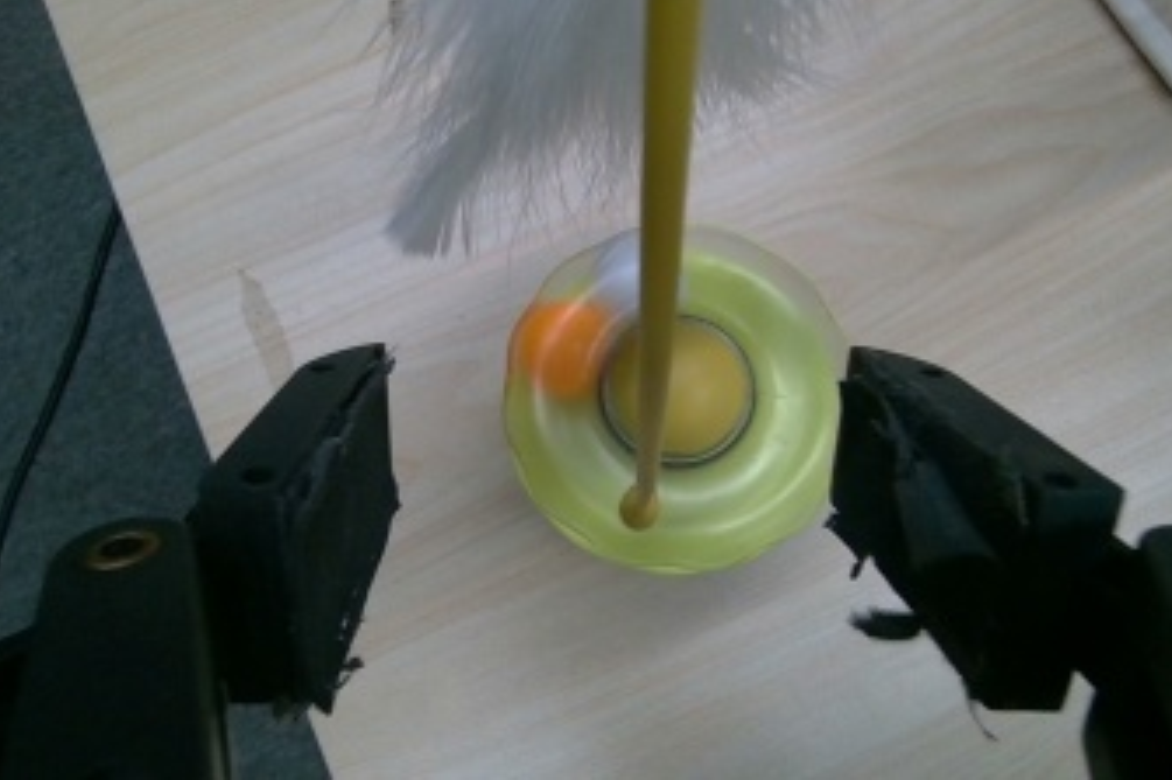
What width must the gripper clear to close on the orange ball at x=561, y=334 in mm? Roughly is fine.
23 millimetres
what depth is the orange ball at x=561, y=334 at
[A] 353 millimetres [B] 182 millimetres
B
